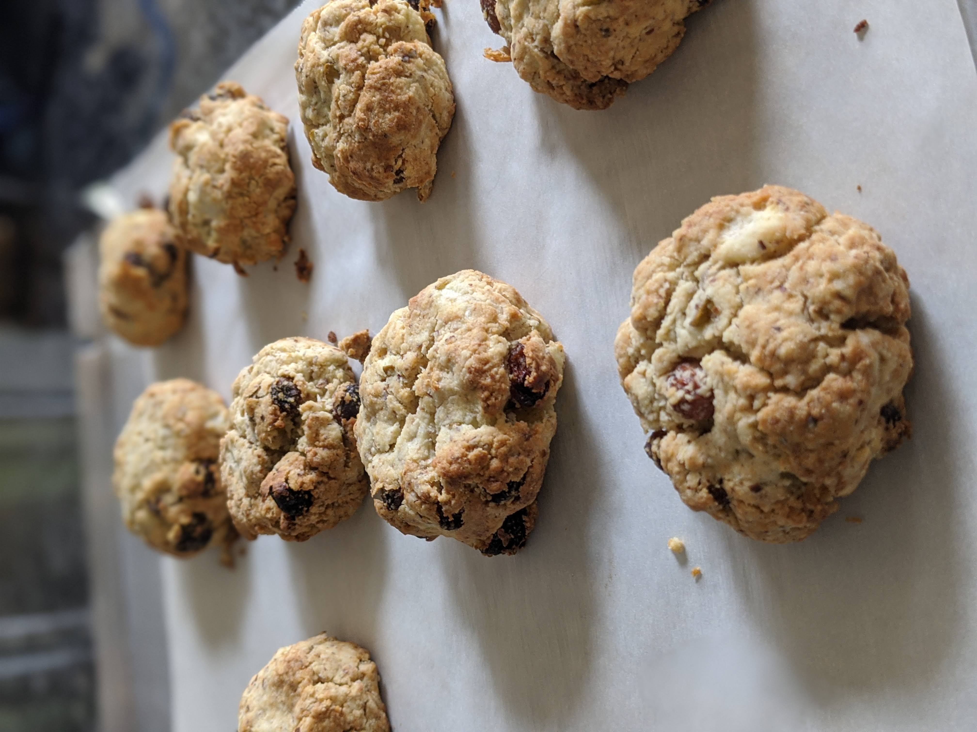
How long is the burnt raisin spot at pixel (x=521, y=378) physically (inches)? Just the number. 0.5
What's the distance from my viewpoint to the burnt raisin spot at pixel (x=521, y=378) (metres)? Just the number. 0.229
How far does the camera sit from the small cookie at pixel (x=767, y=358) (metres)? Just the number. 0.197
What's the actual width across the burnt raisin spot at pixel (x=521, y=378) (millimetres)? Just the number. 8
